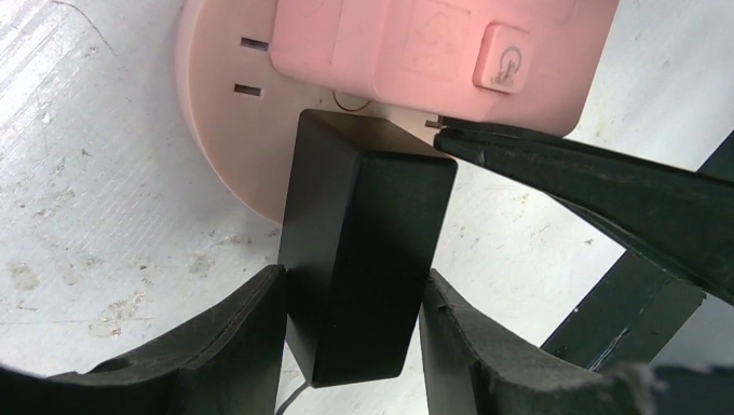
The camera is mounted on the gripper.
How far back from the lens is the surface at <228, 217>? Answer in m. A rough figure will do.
0.18 metres.
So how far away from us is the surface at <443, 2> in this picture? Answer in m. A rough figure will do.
0.08 metres.
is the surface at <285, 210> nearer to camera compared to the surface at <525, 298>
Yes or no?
Yes.
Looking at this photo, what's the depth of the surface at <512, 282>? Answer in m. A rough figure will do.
0.26 metres.
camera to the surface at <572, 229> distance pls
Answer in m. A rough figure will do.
0.27 metres.
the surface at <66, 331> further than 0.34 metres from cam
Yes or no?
No.
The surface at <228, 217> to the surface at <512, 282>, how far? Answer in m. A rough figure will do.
0.17 metres.
